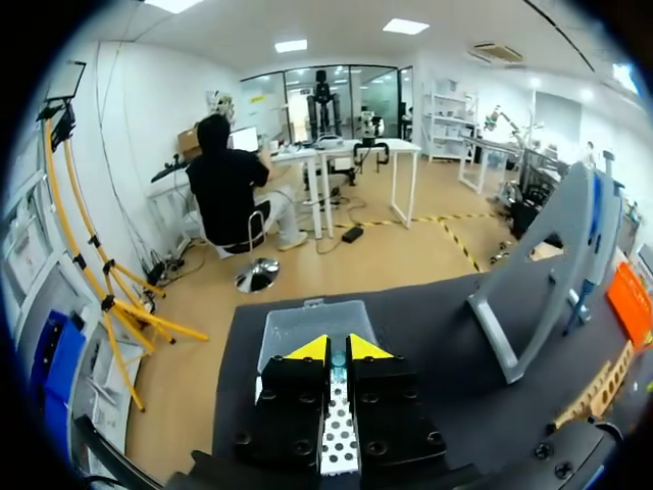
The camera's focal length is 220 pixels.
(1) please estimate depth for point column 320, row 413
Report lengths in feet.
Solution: 0.2
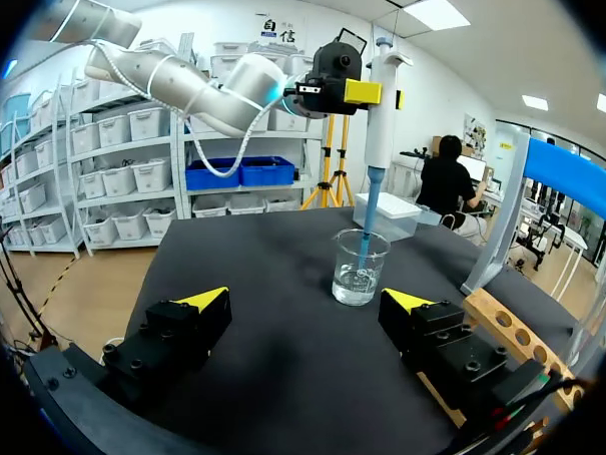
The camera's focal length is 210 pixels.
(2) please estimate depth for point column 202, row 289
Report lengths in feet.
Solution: 0.9
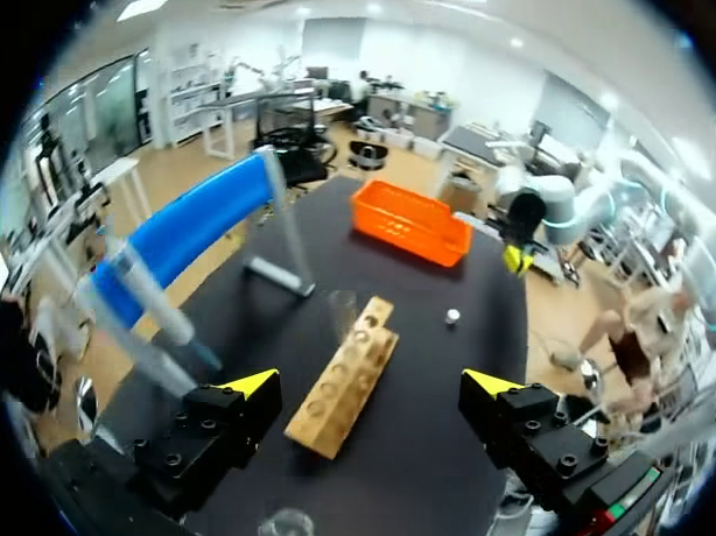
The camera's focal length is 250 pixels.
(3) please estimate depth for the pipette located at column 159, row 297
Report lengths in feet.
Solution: 0.6
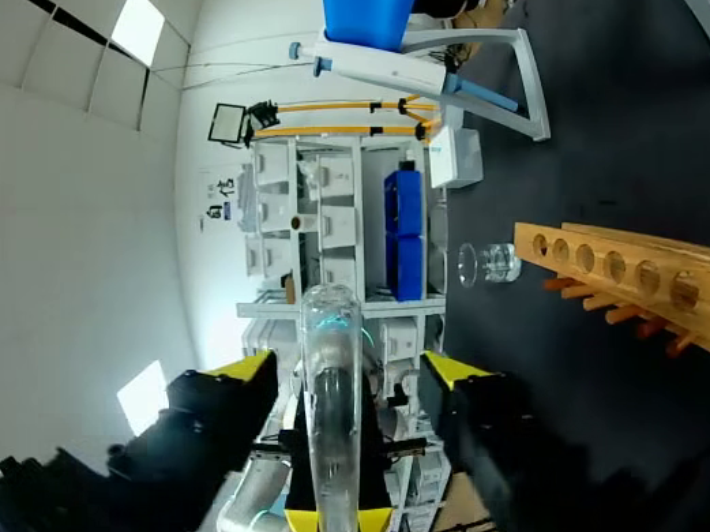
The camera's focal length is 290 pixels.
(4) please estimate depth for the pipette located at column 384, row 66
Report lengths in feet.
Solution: 0.7
